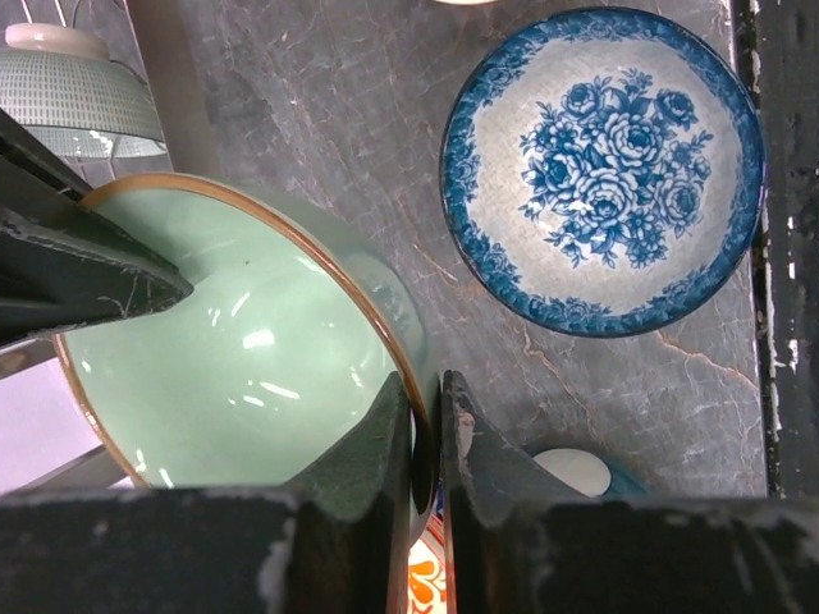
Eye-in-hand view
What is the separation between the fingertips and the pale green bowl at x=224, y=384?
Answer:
3 in.
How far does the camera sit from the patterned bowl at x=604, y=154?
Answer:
9 in.
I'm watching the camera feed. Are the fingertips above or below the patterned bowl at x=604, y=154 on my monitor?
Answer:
Below.
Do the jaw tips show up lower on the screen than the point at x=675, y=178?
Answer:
Yes.
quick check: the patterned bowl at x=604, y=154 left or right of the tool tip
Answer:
Right.
